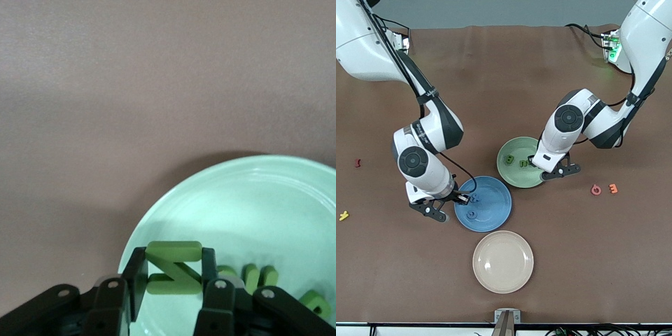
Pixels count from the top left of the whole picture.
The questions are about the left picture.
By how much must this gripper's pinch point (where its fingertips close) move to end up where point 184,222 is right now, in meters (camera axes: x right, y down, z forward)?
(0.009, -0.025, 0.030)

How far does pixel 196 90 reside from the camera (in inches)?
7.23

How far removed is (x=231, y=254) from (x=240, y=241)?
0.041ft

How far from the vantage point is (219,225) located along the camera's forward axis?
19.6cm

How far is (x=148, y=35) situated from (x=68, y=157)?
0.099 metres

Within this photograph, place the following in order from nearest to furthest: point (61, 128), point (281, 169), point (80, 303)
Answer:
point (80, 303) < point (281, 169) < point (61, 128)

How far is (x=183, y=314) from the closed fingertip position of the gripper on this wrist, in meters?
0.071

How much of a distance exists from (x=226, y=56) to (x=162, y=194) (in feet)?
0.343

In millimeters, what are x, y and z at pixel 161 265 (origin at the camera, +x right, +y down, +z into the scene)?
(-4, 54, 149)

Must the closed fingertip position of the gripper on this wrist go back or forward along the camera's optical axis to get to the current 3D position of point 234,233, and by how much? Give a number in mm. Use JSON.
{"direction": "forward", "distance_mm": 33}

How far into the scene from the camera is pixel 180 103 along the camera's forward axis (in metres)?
0.186

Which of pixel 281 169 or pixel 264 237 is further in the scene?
pixel 264 237

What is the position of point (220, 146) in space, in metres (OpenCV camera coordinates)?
(0.038, -0.015, 0.191)

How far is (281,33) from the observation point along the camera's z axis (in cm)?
17.4

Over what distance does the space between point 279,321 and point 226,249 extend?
10.8 cm

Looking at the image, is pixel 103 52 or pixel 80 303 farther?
pixel 103 52

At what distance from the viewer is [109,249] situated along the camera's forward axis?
0.686 ft

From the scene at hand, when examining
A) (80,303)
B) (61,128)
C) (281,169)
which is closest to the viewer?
(80,303)

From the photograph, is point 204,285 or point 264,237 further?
point 264,237

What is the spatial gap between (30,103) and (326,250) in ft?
0.782

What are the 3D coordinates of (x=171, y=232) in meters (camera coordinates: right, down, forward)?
(0.003, 0.046, 0.195)

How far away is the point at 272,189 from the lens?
0.187m

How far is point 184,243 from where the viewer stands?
15.3 cm

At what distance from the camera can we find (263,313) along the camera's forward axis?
100 mm

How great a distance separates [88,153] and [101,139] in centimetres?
1.4

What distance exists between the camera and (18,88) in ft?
0.618

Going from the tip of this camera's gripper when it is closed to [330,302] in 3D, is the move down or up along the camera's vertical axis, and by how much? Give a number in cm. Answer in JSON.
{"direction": "down", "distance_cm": 4.4}
